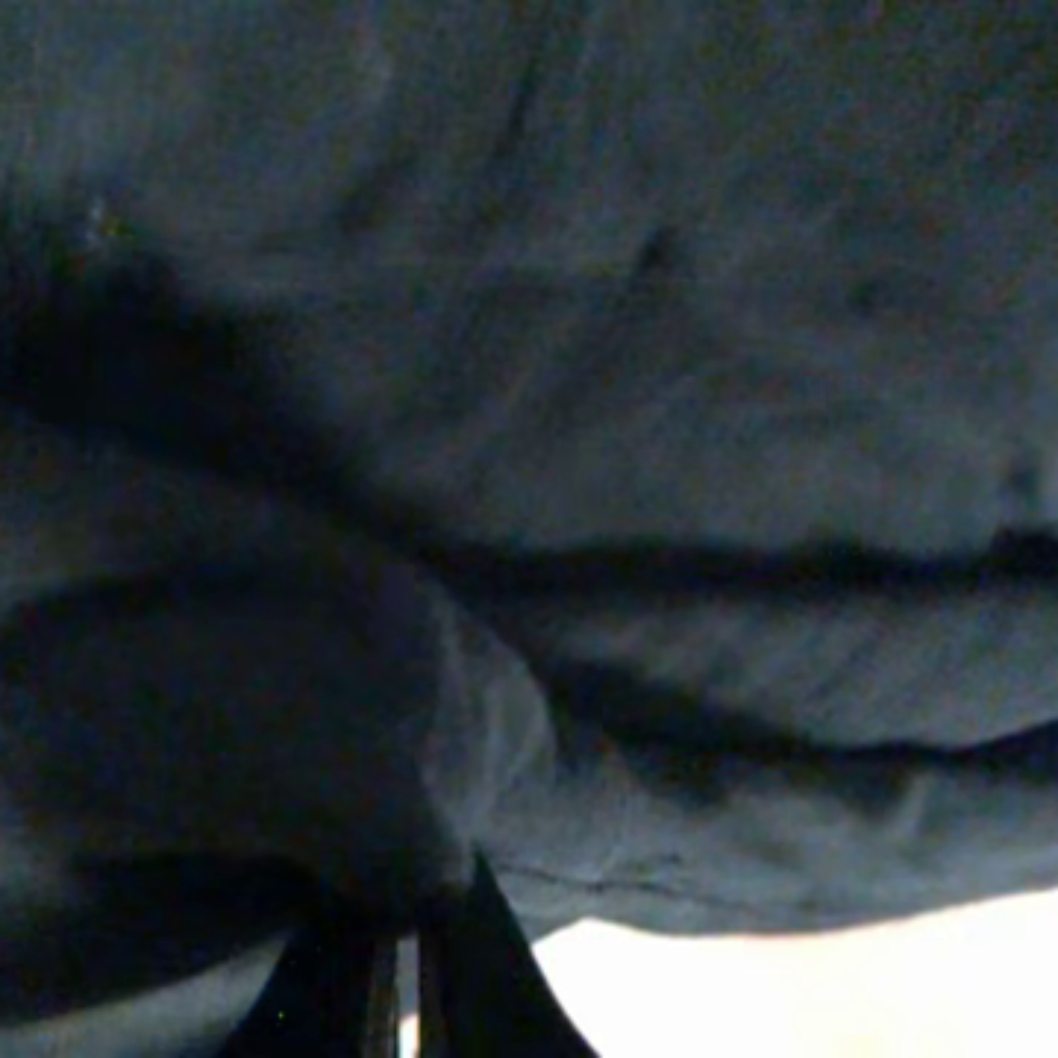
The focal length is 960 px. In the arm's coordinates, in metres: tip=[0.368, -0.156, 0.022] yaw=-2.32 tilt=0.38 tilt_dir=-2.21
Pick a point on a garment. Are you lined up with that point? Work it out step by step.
Garment: at (712, 362)
Going straight down, the gripper lands at: (311, 684)
Gap right in the image ≈ 0.055 m
Gap up in the image ≈ 0.040 m
Image right, in the arm's axes = (cos(yaw), sin(yaw)) = (cos(-2.32), sin(-2.32)) = (-0.681, -0.732)
Image up, in the arm's axes = (-sin(yaw), cos(yaw)) = (0.732, -0.681)
Move = gap right × image right + gap up × image up = 0.055 × (-0.681, -0.732) + 0.040 × (0.732, -0.681) = (-0.008, -0.068) m
Goal = tip + move = (0.368, -0.156) + (-0.008, -0.068) = (0.360, -0.224) m
Length of the move = √((-0.008)² + (-0.068)²) = 0.068 m
Lined up (within 0.02 m)? 0.068 ≥ 0.02, so no
